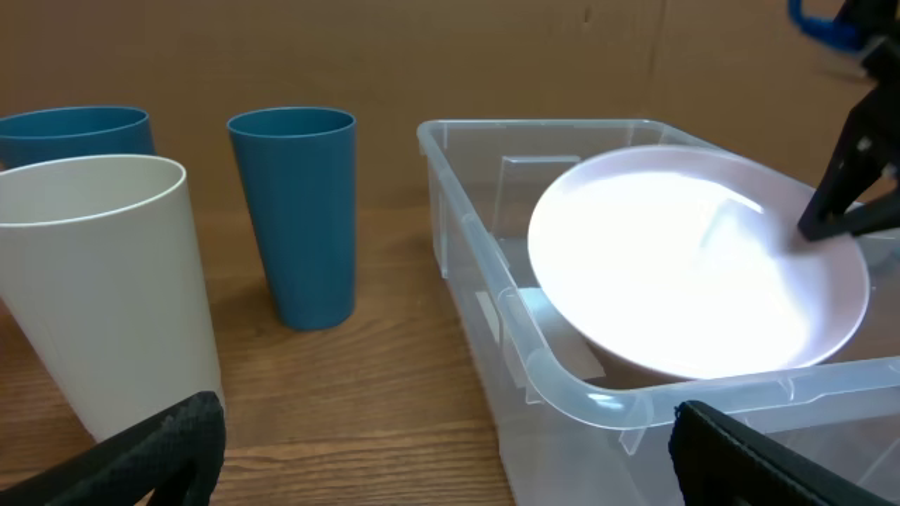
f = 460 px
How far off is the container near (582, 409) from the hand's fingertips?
approx. 74 millimetres
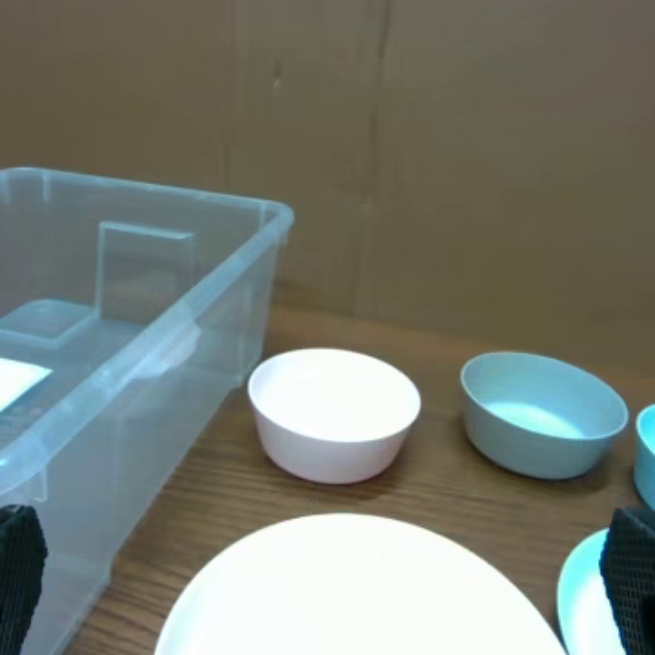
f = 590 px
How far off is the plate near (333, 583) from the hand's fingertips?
approx. 230 millimetres
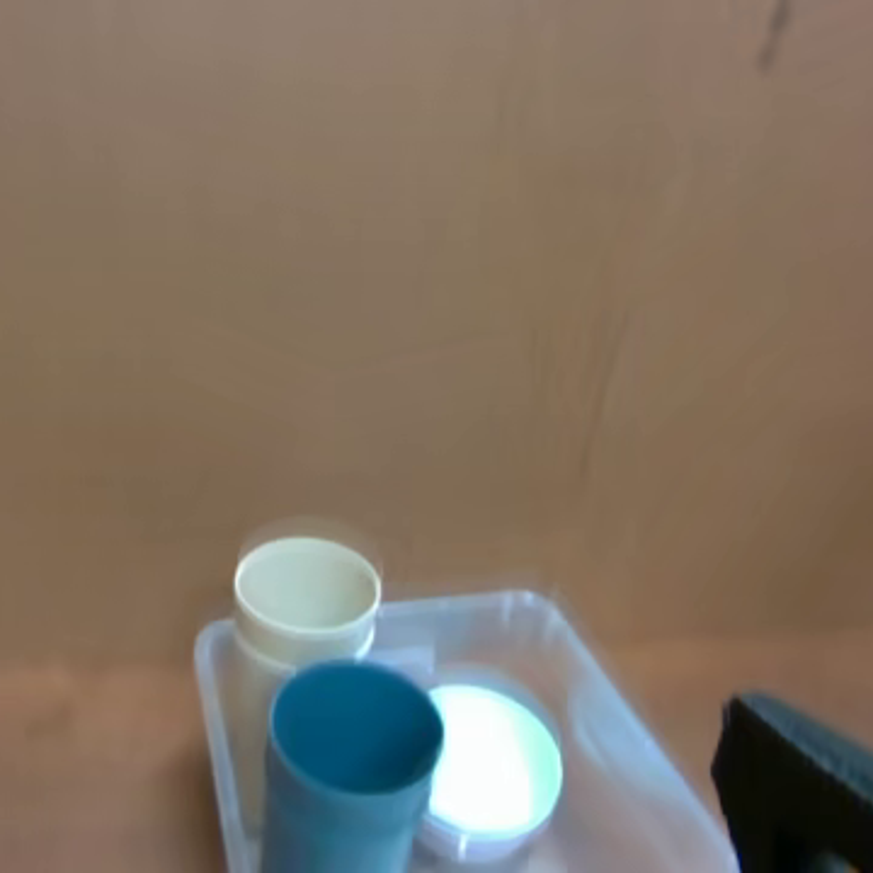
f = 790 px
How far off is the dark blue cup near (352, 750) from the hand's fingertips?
approx. 388 millimetres
